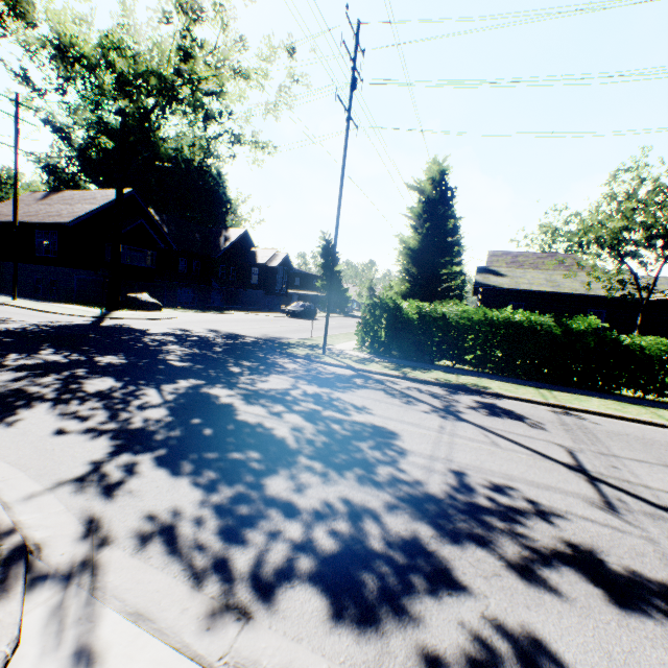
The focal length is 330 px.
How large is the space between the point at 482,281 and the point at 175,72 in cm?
2447

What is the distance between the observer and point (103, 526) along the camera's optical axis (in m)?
2.93

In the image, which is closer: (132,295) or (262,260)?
(132,295)

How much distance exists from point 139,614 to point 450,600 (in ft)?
7.22

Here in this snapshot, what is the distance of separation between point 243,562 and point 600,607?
285 centimetres

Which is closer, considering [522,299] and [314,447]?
[314,447]

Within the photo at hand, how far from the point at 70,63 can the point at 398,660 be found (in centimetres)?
3003

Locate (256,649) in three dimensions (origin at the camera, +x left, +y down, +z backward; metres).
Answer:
(0.48, 1.93, -2.04)

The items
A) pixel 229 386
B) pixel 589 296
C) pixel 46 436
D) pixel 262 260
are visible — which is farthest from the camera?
pixel 262 260

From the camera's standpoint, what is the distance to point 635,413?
8781 mm

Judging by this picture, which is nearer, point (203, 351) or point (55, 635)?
point (55, 635)

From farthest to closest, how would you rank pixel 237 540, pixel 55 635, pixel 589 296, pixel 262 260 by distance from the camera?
pixel 262 260, pixel 589 296, pixel 237 540, pixel 55 635

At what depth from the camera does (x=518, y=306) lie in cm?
3394

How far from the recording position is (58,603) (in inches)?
86.8

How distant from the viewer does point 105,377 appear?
7.31m

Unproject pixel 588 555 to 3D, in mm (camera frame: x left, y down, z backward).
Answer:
(-2452, 2140, -3223)

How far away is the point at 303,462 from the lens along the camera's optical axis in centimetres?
445

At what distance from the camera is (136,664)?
6.23 ft

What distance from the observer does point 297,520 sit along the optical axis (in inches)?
129

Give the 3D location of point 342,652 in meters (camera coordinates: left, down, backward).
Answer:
(-0.06, 1.98, -2.08)

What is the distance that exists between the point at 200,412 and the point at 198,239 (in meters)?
40.8

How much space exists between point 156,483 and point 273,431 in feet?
6.50

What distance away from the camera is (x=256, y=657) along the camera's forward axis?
2.00 meters
